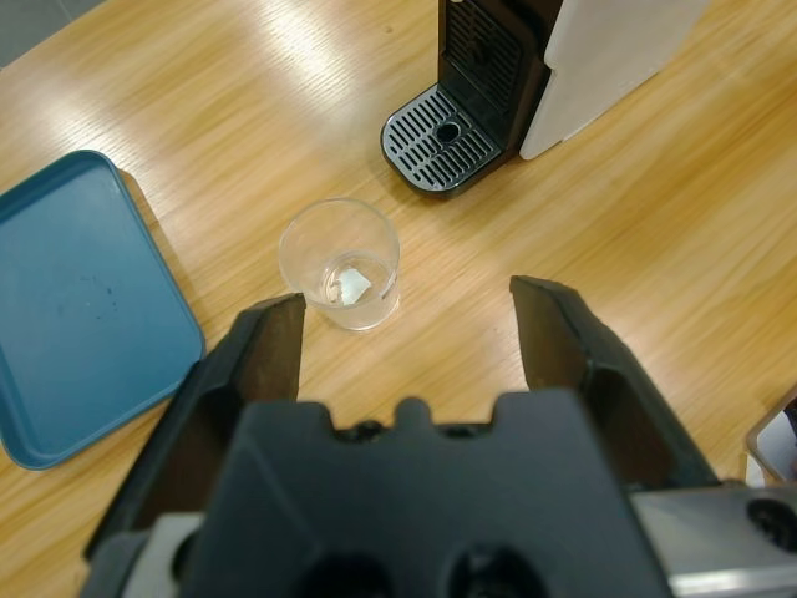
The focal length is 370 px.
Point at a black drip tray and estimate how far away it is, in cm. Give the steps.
Position in the image: (432, 142)
Endpoints: (399, 108), (468, 179)
Span in pixels = sqrt((468 - 399)**2 + (179 - 108)**2) = 99 px
Physical span ~ 8.3 cm
Depth = focal length * physical span / span in pixels = 370 * 8.3 / 99 = 31.0 cm
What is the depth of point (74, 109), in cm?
33.7
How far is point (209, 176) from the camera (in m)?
0.321
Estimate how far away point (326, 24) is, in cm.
34.9
